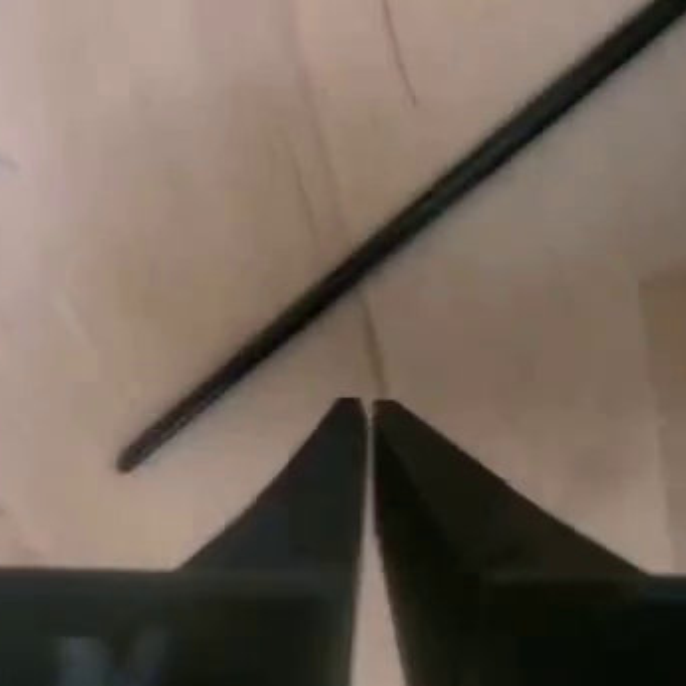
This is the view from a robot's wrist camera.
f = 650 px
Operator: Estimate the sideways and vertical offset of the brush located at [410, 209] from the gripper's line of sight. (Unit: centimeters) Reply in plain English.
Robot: Move 0.6 cm right and 4.1 cm up to align with the brush located at [410, 209].
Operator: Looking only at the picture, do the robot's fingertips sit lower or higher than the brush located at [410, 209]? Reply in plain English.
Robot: The robot's fingertips are lower in the picture.
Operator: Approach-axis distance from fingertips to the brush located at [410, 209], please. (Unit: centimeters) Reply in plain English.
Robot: 1.7 cm ahead.
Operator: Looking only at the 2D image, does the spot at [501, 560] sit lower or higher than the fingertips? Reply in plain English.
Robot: In the 2D image, the spot at [501, 560] appears lower than the fingertips.
